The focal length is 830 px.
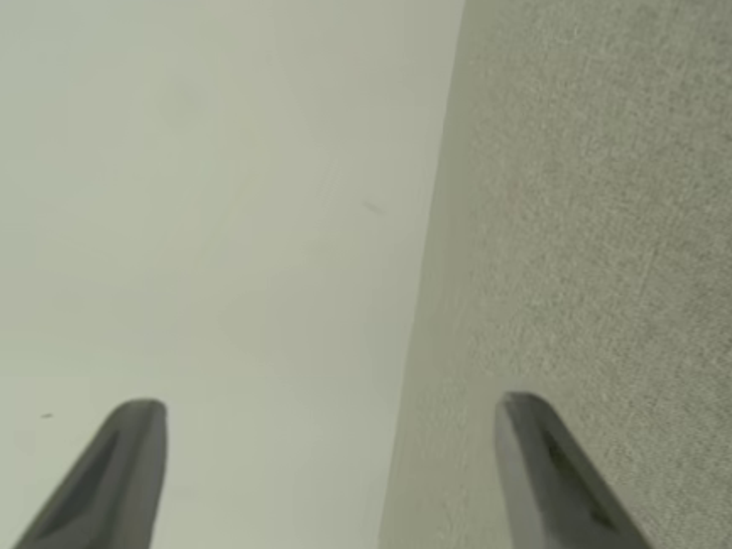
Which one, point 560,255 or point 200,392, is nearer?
point 560,255

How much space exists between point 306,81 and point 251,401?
265 millimetres

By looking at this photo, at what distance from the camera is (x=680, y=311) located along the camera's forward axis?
20.4 centimetres

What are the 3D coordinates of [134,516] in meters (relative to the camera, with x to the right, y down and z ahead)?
(-0.027, 0.028, 0.093)

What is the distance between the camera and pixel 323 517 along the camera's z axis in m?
0.757

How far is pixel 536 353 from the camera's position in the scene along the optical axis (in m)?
0.278

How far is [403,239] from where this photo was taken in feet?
2.136

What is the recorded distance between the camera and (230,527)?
0.750 m

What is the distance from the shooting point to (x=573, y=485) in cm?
9.2

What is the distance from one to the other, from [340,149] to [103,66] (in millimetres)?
169

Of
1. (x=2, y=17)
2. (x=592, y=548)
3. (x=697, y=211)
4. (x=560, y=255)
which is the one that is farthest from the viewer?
(x=2, y=17)

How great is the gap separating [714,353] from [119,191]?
0.501m

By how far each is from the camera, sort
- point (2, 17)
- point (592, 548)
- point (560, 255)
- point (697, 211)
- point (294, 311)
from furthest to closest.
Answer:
point (294, 311)
point (2, 17)
point (560, 255)
point (697, 211)
point (592, 548)

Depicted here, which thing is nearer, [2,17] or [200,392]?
[2,17]

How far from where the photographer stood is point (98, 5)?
1.848ft

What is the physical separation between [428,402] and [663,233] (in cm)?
21.1

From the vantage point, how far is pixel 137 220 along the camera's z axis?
0.622 m

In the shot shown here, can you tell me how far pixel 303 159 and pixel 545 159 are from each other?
349mm

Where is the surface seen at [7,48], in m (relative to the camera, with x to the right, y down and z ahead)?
(-0.235, -0.147, 0.567)

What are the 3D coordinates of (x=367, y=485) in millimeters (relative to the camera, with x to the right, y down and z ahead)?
(2, 194, 745)

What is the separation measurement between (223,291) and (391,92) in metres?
0.197

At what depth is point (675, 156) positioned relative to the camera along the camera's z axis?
0.212 m

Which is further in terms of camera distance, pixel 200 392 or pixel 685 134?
pixel 200 392
